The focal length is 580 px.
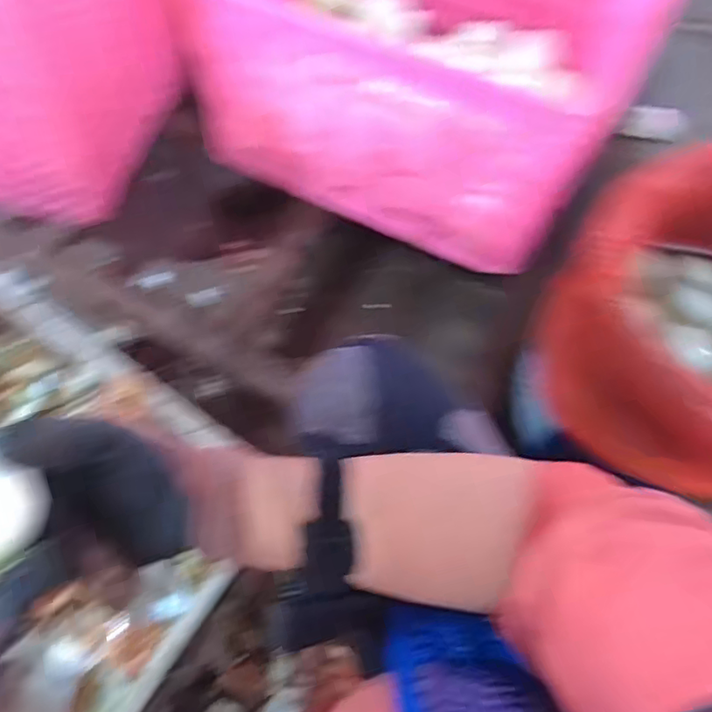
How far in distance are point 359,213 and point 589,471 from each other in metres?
0.63

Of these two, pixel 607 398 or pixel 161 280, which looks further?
pixel 161 280

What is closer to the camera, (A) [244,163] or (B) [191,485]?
(B) [191,485]

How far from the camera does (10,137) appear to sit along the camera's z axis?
722 mm

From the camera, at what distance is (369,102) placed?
0.74m

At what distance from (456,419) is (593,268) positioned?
0.25m

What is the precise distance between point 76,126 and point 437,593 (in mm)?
718

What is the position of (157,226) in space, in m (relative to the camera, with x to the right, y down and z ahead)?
(-0.413, -0.261, 1.157)

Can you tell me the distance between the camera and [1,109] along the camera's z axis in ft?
2.23

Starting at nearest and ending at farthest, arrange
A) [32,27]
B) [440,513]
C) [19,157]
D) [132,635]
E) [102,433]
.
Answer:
[102,433], [440,513], [132,635], [32,27], [19,157]

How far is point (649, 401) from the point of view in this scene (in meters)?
0.58

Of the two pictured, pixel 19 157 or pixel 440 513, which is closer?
pixel 440 513

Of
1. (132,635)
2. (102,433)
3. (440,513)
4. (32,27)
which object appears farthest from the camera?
(32,27)

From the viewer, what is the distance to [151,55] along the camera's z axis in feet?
2.54

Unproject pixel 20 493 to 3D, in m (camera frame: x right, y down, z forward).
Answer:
(-0.168, 0.069, 0.265)

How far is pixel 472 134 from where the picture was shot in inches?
27.89

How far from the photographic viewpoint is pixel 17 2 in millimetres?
585

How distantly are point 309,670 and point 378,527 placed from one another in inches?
20.67

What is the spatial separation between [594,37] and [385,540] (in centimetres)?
73.3

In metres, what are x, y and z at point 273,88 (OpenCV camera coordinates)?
(-0.113, -0.343, 0.757)

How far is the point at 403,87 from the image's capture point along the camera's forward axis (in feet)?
2.33

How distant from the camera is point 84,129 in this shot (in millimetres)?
739

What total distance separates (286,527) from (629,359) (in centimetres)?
39.9
